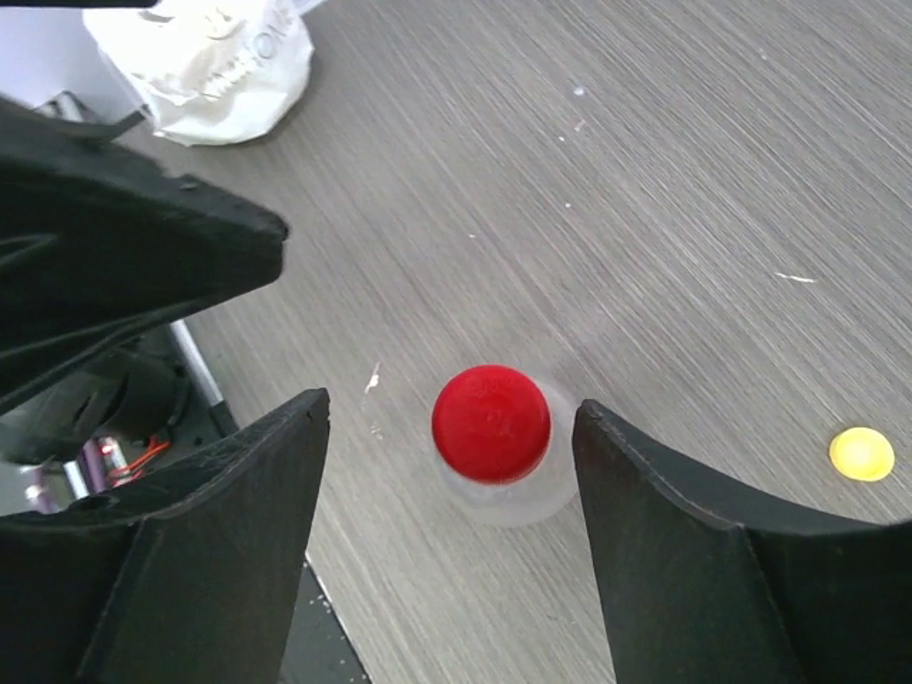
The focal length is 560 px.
> Seen from the camera, which is farther off, the red cap at (492,416) or the yellow cap at (862,456)?
A) the yellow cap B) the red cap
A
> Could you tell me whether the red cap at (492,416) would fit into a gap 6.7 cm wide?
A) No B) Yes
B
